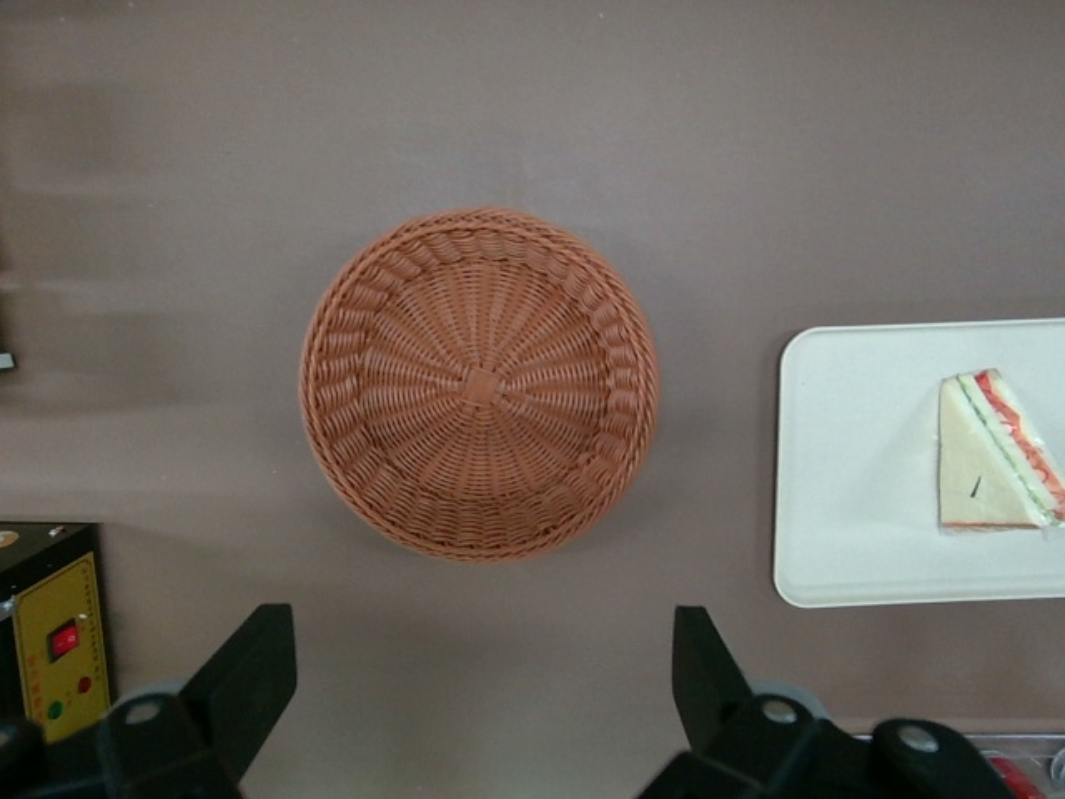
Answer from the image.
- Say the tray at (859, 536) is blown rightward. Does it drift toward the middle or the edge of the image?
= the edge
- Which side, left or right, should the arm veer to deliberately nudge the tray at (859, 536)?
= right
